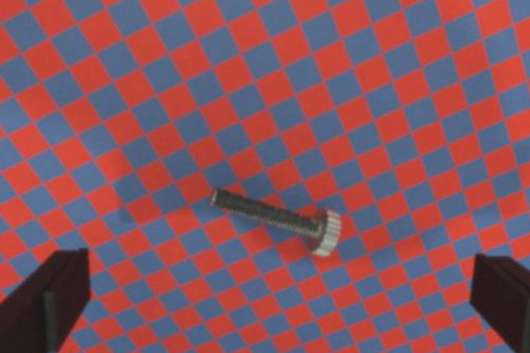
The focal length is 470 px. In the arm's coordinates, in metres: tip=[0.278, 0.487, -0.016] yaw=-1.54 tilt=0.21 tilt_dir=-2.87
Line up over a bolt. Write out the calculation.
Bolt: pixel (315, 227)
Going straight down, the gripper lands at: (263, 189)
Offset right in the picture ≈ 0.015 m
Offset up in the picture ≈ -0.007 m
Picture right, in the arm's axes = (cos(yaw), sin(yaw)) = (cos(-1.54), sin(-1.54)) = (0.031, -1.000)
Picture up, in the arm's axes = (-sin(yaw), cos(yaw)) = (1.000, 0.031)
Move = offset right · picture right + offset up · picture up = 0.015 · (0.031, -1.000) + (-0.007) · (1.000, 0.031) = (-0.007, -0.015) m
Goal = tip + move = (0.278, 0.487) + (-0.007, -0.015) = (0.271, 0.472) m
Length of the move = √((-0.007)² + (-0.015)²) = 0.017 m
Lined up before moving (within 0.02 m)? 0.017 < 0.02, so yes
